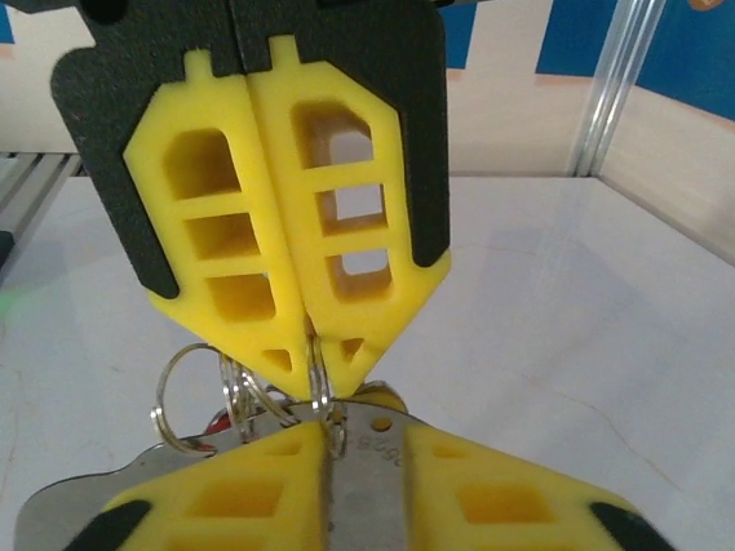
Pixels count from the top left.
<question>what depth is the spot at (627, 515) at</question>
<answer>approx. 0.063 m</answer>
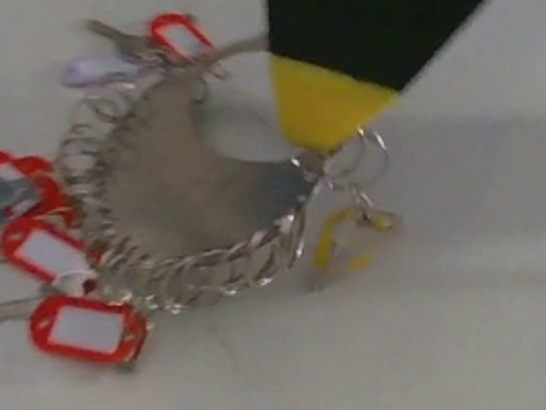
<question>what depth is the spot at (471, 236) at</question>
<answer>approx. 0.337 m</answer>
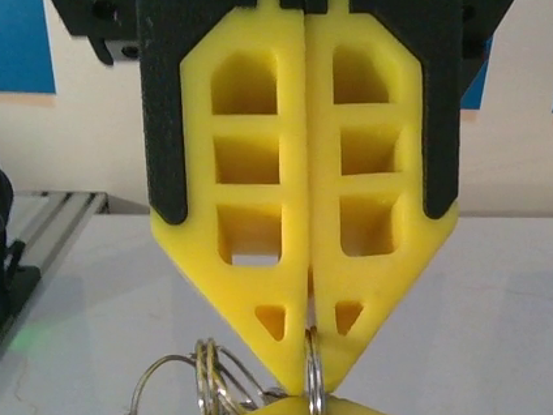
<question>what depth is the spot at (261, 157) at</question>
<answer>approx. 0.087 m</answer>
